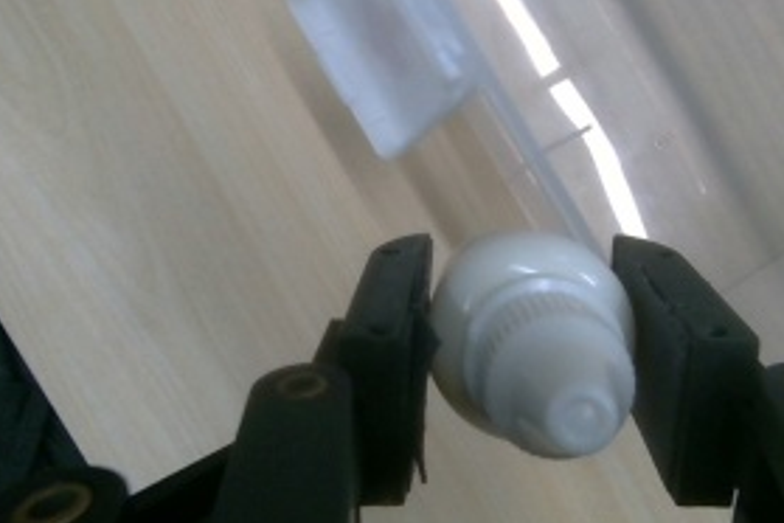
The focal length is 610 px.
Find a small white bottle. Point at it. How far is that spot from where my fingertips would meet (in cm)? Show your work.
Where the fingertips would meet: at (510, 277), depth ~ 11.2 cm
Small white bottle: at (532, 316), depth ~ 7.8 cm
Ahead = object depth - fingertip depth = 7.8 - 11.2 = -3.4 cm
Right of the fingertips ~ 0.0 cm
Down from the fingertips ~ 0.3 cm
Total distance = sqrt(ahead**2 + right**2 + down**2) = sqrt((-3.4)**2 + 0.0**2 + 0.3**2) = 3.4 cm
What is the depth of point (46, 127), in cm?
25.7
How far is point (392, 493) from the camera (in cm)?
7.6
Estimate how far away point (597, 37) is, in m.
0.27
